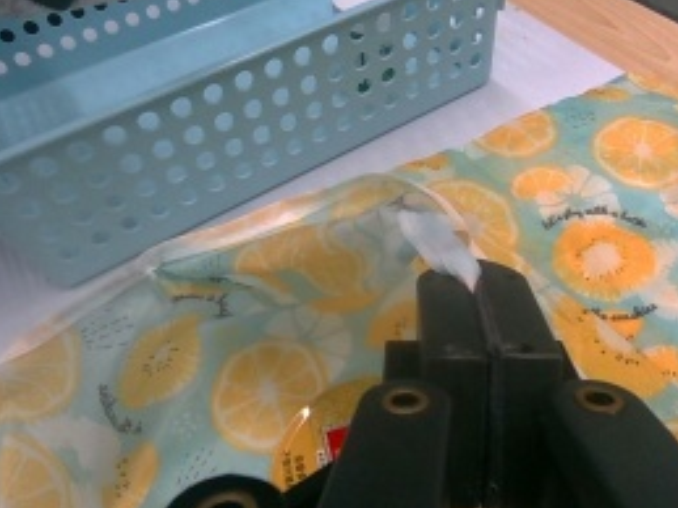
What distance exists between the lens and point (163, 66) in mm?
412

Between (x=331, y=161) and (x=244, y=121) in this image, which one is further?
(x=331, y=161)

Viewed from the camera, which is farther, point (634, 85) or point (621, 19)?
point (621, 19)

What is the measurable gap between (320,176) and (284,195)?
0.023 meters

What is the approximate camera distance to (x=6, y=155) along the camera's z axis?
0.767 feet

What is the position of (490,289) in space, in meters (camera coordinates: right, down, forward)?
(0.027, 0.006, 0.098)

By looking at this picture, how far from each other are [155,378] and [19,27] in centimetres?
28.4

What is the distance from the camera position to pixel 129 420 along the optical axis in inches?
8.99

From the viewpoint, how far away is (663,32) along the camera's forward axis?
38.8cm

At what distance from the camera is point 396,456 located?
0.061 m

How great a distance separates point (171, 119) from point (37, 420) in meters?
0.130

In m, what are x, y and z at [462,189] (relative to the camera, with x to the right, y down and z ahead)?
(0.063, -0.033, 0.286)

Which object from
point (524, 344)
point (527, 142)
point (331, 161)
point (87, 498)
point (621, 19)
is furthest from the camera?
point (621, 19)

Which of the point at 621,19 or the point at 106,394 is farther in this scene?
the point at 621,19

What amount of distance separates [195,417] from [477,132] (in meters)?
0.211

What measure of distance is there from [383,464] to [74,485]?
19.8 cm

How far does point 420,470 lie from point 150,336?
0.192m

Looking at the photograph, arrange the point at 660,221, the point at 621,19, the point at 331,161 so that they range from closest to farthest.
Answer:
the point at 660,221, the point at 331,161, the point at 621,19

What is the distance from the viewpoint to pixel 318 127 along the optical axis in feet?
0.988

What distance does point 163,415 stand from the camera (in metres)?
0.229

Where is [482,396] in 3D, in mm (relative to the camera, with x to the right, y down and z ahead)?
(21, 20, 79)

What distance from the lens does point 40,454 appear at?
221 millimetres

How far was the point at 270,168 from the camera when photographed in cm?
30.4
